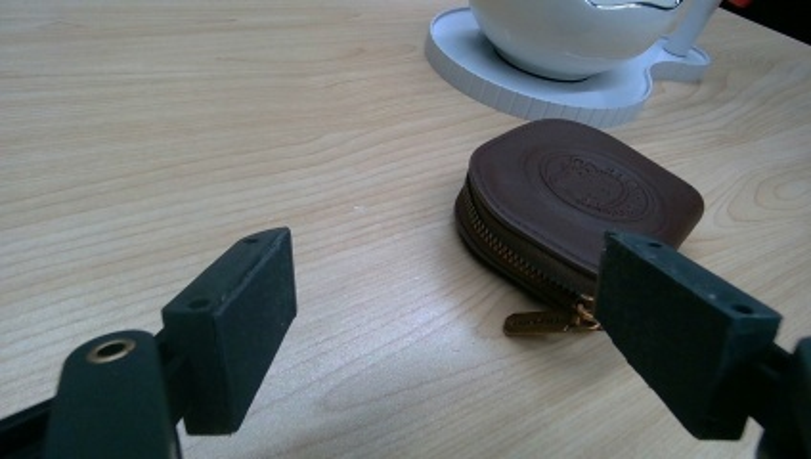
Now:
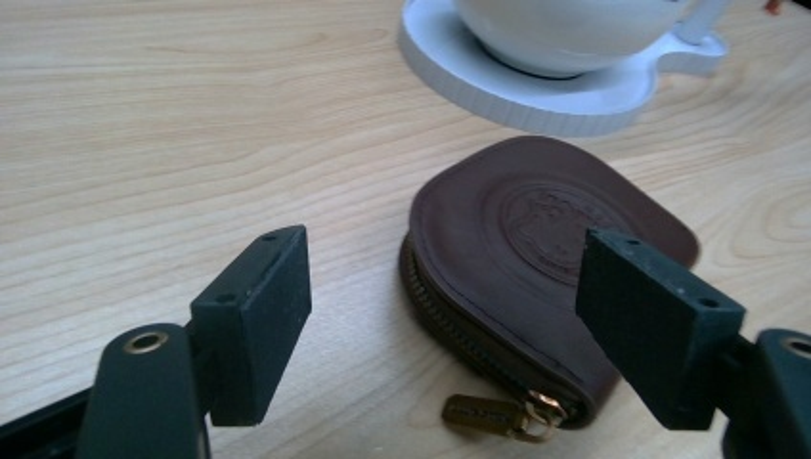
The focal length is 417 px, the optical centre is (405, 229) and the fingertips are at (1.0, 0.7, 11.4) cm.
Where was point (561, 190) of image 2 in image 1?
[586, 156]
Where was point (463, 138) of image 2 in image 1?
[492, 128]
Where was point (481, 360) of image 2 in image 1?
[537, 276]
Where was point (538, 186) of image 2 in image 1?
[566, 153]
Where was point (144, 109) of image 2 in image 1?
[222, 105]
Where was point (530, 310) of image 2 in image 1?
[575, 234]
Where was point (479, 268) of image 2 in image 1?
[530, 205]
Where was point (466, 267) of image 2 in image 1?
[520, 204]
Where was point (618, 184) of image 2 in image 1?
[633, 155]
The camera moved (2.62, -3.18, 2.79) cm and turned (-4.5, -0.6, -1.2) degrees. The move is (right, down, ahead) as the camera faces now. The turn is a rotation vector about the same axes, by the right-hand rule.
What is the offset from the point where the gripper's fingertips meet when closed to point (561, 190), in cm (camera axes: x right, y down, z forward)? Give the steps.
In image 1: (586, 156)
Lens distortion: small
With the camera's turn undone = (586, 156) rotated by (4.5, 0.6, 1.2) degrees = (596, 125)
Parallax in y = 125 - 190 = -65 px
Pixels from centre = 125 - 229 = -104 px
Depth = (focal length × move down - pixels from centre × move ahead) / parallax = (417 × (-3.18) - (-104) × 2.79) / (-65) = (-1326.06 - (-290.16)) / (-65) = -1035.9 / (-65) = 15.9 cm
Right of the camera = (x - centre x) × depth / focal length = (561 - 405) × 15.9 / 417 = 5.9 cm
Down from the camera = (y - centre y) × depth / focal length = (190 - 229) × 15.9 / 417 = -1.5 cm
Offset = (right, down, depth) - fingertips = (5.9, -1.5, 15.9) - (1.0, 0.7, 11.4) = (4.9, -2.2, 4.5) cm
Would closing now pinch that exact spot? no
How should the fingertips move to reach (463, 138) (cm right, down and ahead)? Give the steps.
In image 1: (492, 128)
Lens distortion: small
With the camera's turn undone = (492, 128) rotated by (4.5, 0.6, 1.2) degrees = (501, 94)
Parallax in y = 94 - 138 = -44 px
Pixels from centre = 94 - 229 = -135 px
Depth = (focal length × move down - pixels from centre × move ahead) / parallax = (417 × (-3.18) - (-135) × 2.79) / (-44) = (-1326.06 - (-376.65)) / (-44) = -949.41 / (-44) = 21.6 cm
Right of the camera = (x - centre x) × depth / focal length = (463 - 405) × 21.6 / 417 = 3.0 cm
Down from the camera = (y - centre y) × depth / focal length = (138 - 229) × 21.6 / 417 = -4.7 cm
Offset = (right, down, depth) - fingertips = (3.0, -4.7, 21.6) - (1.0, 0.7, 11.4) = (2.0, -5.4, 10.2) cm
Would closing now pinch that exact spot? no
